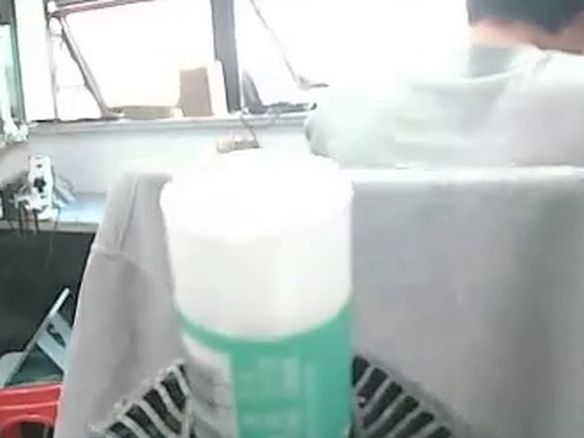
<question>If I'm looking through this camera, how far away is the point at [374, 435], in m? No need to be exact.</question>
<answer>0.10 m</answer>
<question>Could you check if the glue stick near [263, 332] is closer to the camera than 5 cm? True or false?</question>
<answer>false</answer>
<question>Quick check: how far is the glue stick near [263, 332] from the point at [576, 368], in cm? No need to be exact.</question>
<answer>45 cm</answer>
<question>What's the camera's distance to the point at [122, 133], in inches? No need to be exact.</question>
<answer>118 in</answer>
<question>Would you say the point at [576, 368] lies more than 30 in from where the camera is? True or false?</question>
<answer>false</answer>
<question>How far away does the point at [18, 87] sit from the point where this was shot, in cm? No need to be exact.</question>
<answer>331 cm</answer>
